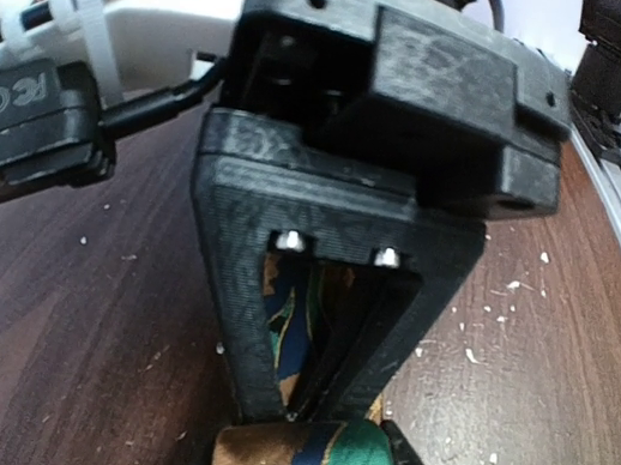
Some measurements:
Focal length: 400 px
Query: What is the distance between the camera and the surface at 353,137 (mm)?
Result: 67 mm.
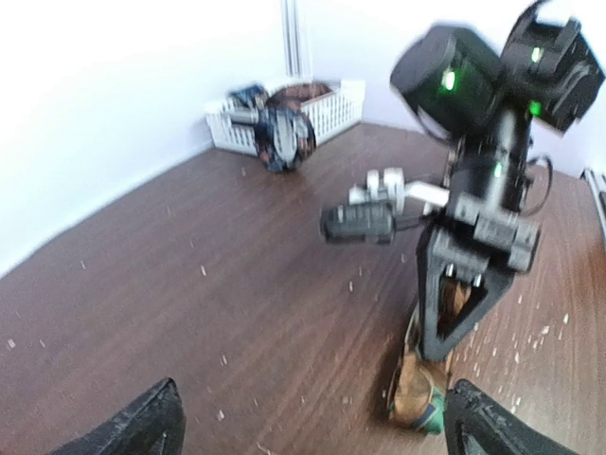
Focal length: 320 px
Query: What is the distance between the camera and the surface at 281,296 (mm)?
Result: 289 mm.
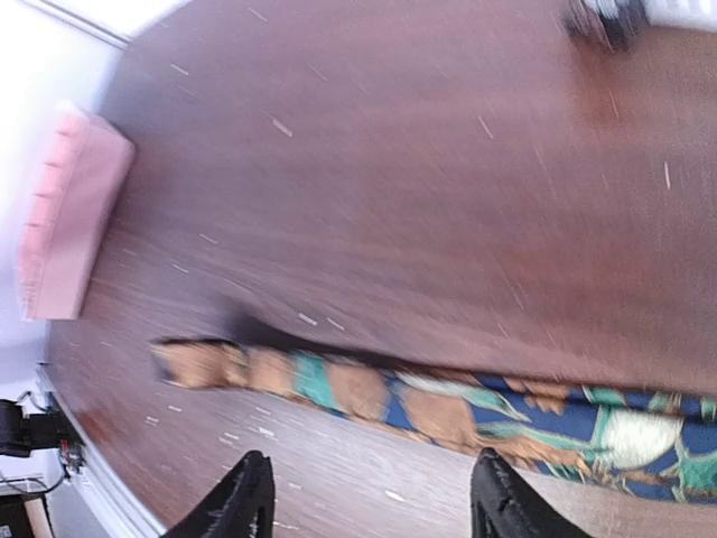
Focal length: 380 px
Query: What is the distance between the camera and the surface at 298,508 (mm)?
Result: 231 mm.
